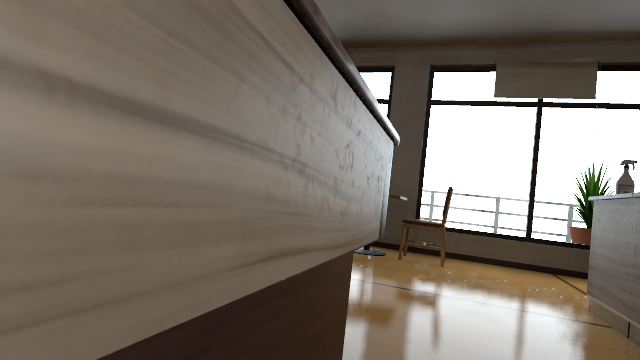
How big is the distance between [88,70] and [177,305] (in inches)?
5.46

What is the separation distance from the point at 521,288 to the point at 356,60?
3.853m

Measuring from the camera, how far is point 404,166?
526.0 cm

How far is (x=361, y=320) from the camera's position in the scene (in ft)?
6.470

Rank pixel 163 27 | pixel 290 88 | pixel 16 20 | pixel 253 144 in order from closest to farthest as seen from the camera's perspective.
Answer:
pixel 16 20, pixel 163 27, pixel 253 144, pixel 290 88

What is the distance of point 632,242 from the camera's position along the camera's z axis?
2247 millimetres

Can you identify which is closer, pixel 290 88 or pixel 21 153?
pixel 21 153

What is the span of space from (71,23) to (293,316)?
65.7 cm

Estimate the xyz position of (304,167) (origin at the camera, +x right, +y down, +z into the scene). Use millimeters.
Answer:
(-17, -13, 390)

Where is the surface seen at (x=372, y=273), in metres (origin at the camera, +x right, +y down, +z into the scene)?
(0.476, 0.847, 3.303)

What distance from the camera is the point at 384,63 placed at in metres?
5.475

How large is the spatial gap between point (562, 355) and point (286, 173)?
2077mm

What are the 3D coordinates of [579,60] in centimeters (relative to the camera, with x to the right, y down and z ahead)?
(327.7, -150.9, 460.2)

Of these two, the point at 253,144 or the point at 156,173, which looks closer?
the point at 156,173

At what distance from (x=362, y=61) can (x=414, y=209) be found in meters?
2.377

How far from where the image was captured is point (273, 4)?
0.295 m

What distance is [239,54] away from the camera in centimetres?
25.6

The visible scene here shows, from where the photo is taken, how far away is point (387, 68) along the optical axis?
5.538 m

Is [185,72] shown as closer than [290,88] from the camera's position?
Yes

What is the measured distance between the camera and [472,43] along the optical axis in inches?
198.93

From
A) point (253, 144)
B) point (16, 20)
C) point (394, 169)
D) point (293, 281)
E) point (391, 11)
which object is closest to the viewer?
point (16, 20)

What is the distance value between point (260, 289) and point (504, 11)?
15.961ft

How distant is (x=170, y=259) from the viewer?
210 millimetres
